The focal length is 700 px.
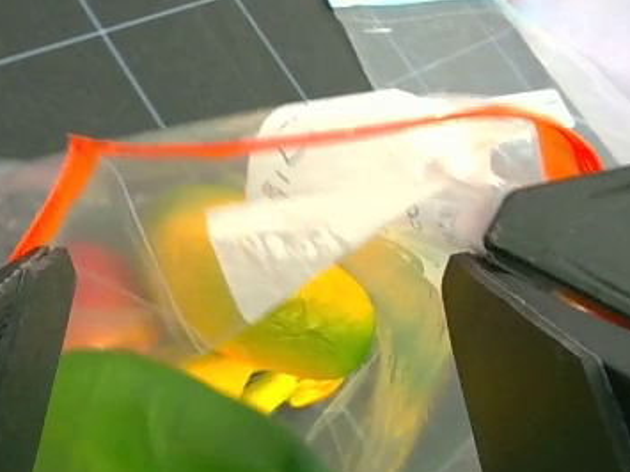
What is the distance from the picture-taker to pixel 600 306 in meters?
0.128

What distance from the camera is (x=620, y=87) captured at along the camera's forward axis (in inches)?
24.42

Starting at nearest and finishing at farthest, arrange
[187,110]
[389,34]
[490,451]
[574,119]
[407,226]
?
[490,451] < [407,226] < [187,110] < [389,34] < [574,119]

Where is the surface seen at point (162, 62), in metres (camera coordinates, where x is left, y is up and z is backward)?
(0.095, 0.107, -0.422)

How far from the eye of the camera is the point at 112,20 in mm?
416

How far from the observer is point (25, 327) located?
0.123 metres

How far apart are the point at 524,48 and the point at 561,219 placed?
0.508 meters

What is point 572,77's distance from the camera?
60.9cm

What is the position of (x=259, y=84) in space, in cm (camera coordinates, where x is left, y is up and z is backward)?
(3.6, 9.9, -45.0)

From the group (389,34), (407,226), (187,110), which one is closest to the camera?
(407,226)

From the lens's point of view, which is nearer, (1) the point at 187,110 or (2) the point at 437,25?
(1) the point at 187,110

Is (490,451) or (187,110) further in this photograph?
(187,110)

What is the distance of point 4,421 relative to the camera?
0.113 m

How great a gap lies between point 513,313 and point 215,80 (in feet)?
1.155

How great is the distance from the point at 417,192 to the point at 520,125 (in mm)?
24

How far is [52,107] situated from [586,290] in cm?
32.7

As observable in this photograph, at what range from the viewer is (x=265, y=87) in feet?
1.480

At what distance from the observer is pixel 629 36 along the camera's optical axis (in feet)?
1.951

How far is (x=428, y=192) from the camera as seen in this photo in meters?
0.145

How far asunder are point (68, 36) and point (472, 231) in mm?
335

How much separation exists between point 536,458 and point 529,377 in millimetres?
12

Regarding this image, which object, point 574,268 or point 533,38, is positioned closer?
point 574,268

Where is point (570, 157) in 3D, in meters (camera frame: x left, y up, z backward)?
(-0.050, 0.016, -0.139)
